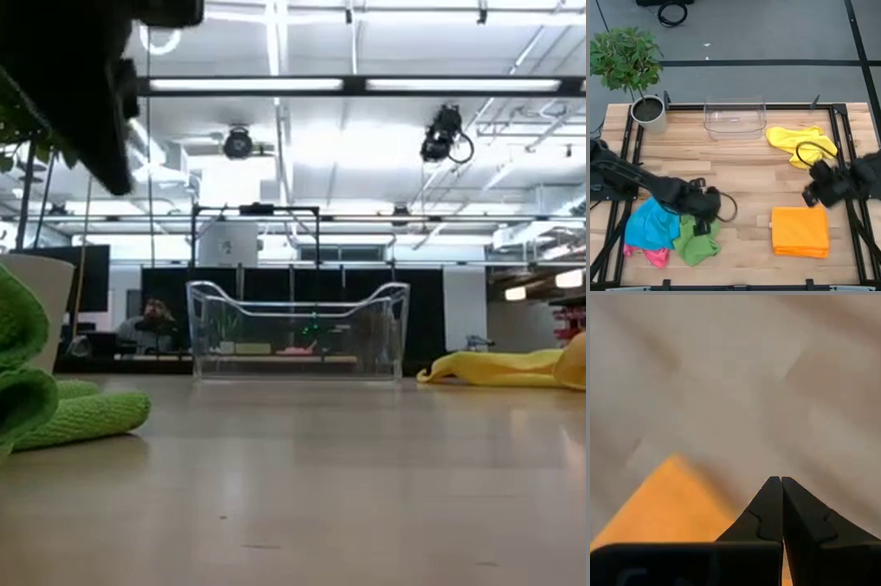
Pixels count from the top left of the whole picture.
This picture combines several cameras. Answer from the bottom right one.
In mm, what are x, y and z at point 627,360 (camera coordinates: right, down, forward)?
(-126, -94, 323)

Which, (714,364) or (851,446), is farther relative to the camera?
(714,364)

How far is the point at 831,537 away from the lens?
58mm

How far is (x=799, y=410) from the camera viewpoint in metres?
0.24

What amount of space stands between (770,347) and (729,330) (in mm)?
51

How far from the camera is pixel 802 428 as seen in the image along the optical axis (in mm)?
240

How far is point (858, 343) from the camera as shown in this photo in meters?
0.23

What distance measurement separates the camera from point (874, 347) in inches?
8.88

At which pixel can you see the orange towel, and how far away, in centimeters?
[664,517], 24.4 centimeters

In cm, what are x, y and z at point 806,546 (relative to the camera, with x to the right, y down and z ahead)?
(1.9, 2.8, 6.7)

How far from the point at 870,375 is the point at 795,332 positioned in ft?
0.27

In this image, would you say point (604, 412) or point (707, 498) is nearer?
point (707, 498)

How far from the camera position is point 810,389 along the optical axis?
242mm

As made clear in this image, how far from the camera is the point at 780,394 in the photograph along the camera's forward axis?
251mm

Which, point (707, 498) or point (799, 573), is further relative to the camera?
point (707, 498)

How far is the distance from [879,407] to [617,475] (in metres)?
0.28

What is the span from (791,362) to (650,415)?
0.538 ft

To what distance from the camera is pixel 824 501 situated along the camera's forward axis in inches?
8.86
